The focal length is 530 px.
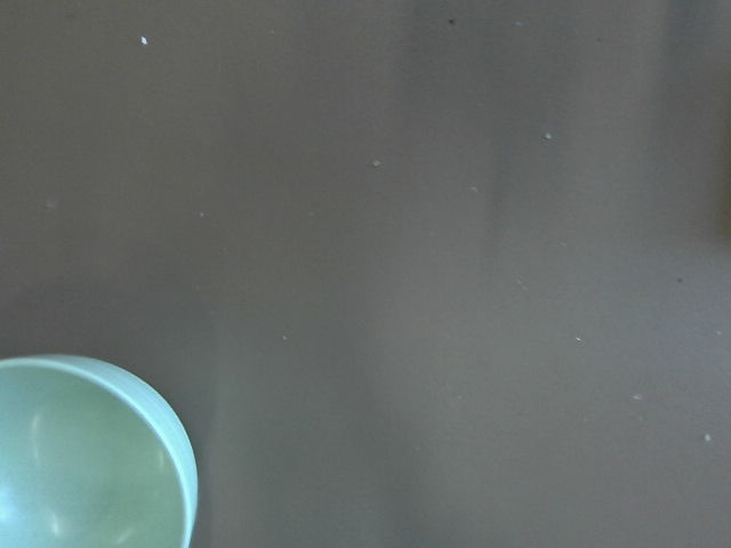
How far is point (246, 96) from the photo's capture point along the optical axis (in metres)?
0.257

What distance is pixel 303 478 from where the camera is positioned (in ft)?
0.932

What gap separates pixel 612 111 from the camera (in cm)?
25.0

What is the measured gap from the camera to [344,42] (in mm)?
252

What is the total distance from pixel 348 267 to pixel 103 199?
129 mm

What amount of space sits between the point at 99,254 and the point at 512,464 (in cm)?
24.1

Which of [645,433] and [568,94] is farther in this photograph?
[645,433]

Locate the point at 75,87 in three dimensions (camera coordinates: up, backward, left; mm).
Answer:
(91, -260, 144)

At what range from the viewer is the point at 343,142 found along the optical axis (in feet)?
0.847

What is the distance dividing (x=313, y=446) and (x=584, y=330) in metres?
0.153

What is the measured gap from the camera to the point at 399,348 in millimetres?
272

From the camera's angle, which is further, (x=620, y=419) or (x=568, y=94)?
(x=620, y=419)

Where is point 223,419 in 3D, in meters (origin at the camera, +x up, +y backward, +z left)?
(-0.079, -0.282, 0.077)

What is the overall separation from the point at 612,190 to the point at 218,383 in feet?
0.727

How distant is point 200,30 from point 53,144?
9.4 centimetres

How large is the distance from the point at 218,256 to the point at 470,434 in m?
0.159

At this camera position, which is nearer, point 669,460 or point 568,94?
point 568,94

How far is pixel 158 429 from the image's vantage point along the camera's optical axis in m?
0.239

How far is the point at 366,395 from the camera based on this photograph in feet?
0.905

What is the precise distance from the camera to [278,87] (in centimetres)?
25.6

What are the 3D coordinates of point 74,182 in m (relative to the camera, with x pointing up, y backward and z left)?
(0.046, -0.267, 0.148)
